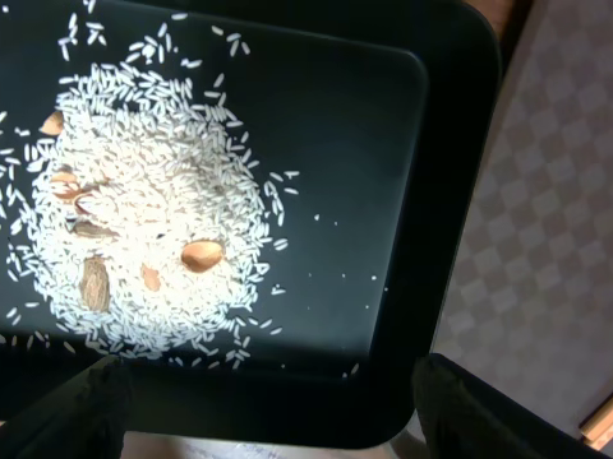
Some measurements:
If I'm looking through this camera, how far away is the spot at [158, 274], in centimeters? 19.0 centimeters
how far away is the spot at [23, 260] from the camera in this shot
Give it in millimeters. 183 millimeters
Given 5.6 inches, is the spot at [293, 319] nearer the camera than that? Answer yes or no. no
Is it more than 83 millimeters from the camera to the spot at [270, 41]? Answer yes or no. yes
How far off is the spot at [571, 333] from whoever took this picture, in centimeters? 23.7 centimeters
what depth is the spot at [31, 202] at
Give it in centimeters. 17.7 centimeters
